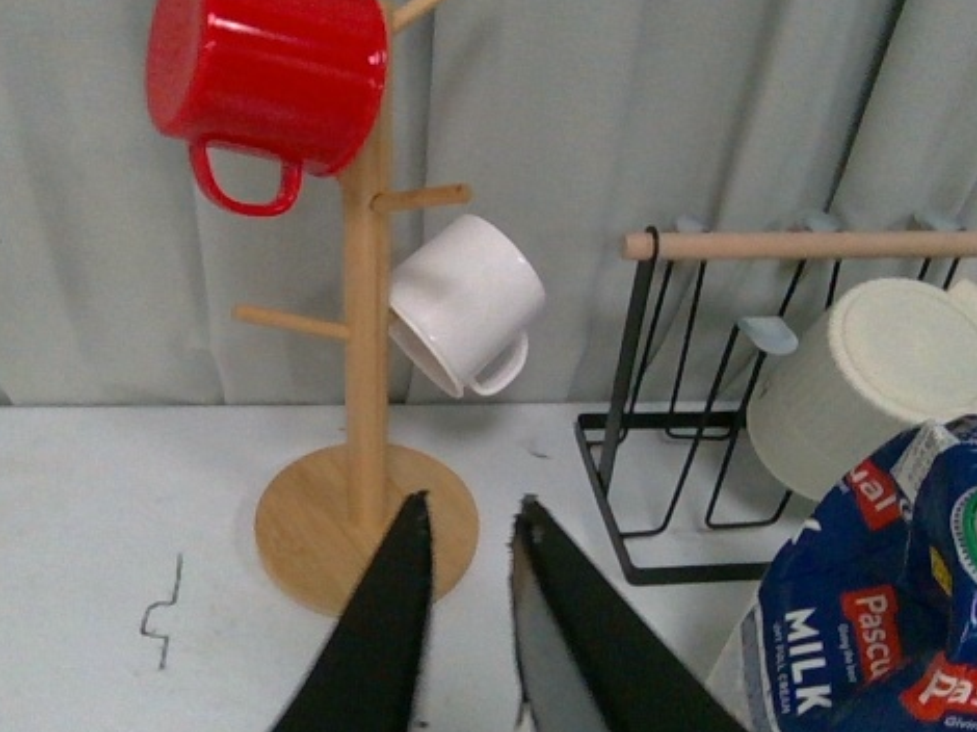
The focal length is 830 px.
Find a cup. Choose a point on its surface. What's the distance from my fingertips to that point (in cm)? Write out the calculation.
Where the fingertips would meet: pixel (453, 501), depth ≈ 10.2 cm
Cup: pixel (267, 59), depth ≈ 28.5 cm
Ahead = object depth − fingertip depth = 28.5 − 10.2 = 18.3 cm
Right of the fingertips ≈ -4.8 cm
Down from the fingertips ≈ -11.3 cm
Distance = √(ahead² + right² + down²) = √(18.3² + (-4.8)² + (-11.3)²) = 22.0 cm
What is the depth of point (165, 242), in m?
0.474
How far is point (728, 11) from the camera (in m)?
0.411
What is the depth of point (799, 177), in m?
0.469
